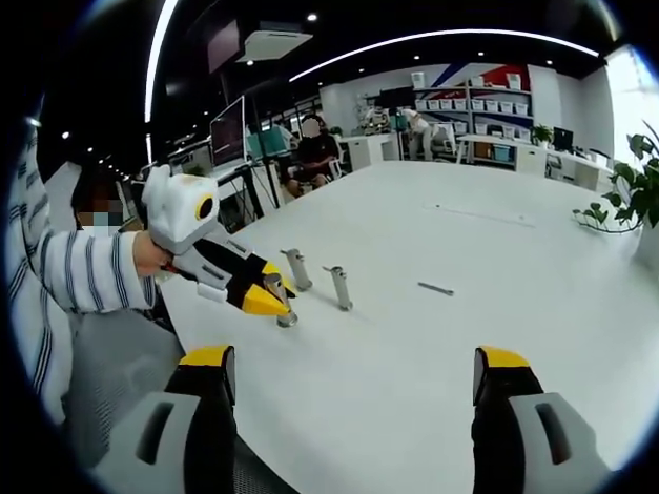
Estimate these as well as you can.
[INFO] the spot at pixel (447, 315) vs the spot at pixel (436, 155) closest: the spot at pixel (447, 315)
[INFO] depth at the spot at pixel (461, 166): 84 cm
[INFO] the spot at pixel (414, 84) z-depth: 415 cm
[INFO] the spot at pixel (187, 196)/the spot at pixel (413, 263) closer to camera: the spot at pixel (187, 196)
